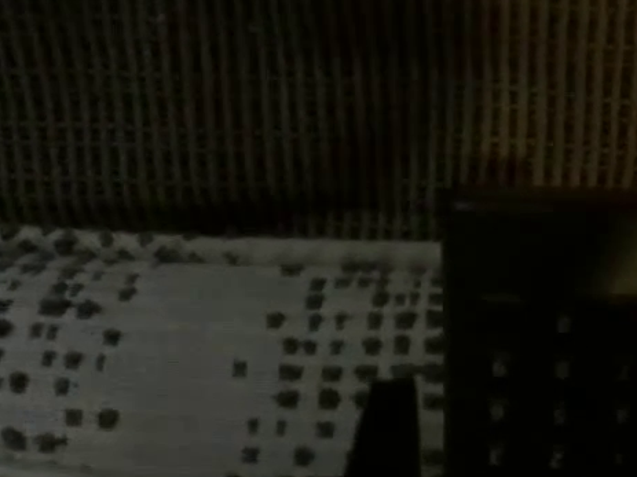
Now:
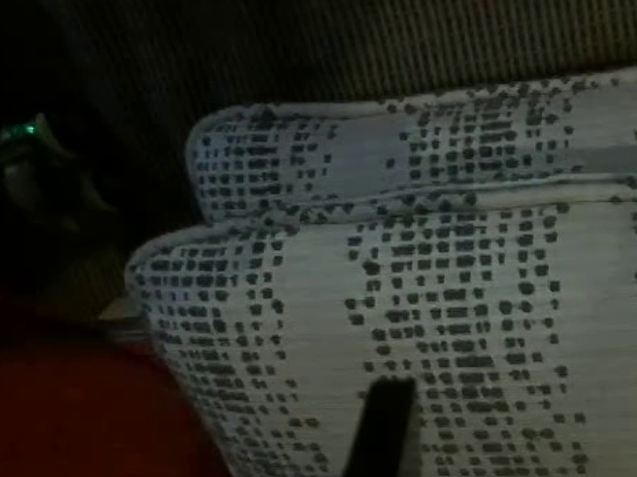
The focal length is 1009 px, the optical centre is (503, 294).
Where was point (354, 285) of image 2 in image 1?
out of view
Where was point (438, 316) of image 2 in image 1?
out of view
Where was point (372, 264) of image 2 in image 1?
out of view
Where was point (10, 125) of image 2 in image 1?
out of view
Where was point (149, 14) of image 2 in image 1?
out of view
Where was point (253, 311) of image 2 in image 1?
out of view
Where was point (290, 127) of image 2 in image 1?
out of view
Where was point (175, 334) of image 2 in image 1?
out of view
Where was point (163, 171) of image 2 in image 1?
out of view
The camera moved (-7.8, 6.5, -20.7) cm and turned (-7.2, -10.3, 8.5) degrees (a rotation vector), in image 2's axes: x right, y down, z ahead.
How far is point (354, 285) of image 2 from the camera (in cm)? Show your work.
In image 1: out of view, so can't triangulate
Depth ~ 40.4 cm
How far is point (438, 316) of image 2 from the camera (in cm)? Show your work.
In image 1: out of view, so can't triangulate
Depth ~ 39.7 cm
